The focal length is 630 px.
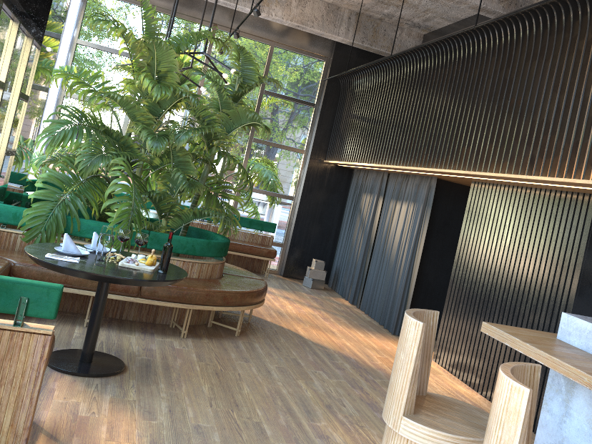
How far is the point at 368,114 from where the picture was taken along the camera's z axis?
9.09 metres

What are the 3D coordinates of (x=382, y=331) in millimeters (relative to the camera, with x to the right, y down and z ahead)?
(1087, 1369, 8006)

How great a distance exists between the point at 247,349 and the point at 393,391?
329 centimetres

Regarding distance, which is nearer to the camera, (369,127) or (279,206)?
(369,127)

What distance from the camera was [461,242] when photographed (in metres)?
6.86

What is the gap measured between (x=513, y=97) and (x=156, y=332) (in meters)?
3.84

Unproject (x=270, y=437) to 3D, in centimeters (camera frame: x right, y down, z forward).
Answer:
(-15, 134, 409)

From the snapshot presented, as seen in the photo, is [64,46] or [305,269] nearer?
[64,46]

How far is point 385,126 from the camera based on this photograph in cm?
842

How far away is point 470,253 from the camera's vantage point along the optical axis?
666 cm

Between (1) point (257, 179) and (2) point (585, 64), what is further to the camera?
(1) point (257, 179)

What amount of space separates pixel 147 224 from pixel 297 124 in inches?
192

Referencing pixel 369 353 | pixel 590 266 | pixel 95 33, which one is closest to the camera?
pixel 590 266

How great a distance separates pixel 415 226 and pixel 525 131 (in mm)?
2879

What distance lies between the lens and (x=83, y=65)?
9868 mm

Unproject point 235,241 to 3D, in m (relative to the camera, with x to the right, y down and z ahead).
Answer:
(-0.94, 0.30, 10.20)

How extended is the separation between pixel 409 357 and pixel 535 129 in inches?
120

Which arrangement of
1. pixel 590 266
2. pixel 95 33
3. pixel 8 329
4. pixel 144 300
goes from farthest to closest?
pixel 95 33 → pixel 144 300 → pixel 590 266 → pixel 8 329

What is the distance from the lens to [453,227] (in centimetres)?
800

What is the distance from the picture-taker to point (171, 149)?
6.48 meters

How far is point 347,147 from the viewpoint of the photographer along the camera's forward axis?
9697 mm

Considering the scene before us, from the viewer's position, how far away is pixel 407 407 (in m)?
2.74

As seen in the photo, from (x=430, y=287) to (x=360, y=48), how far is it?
434 cm
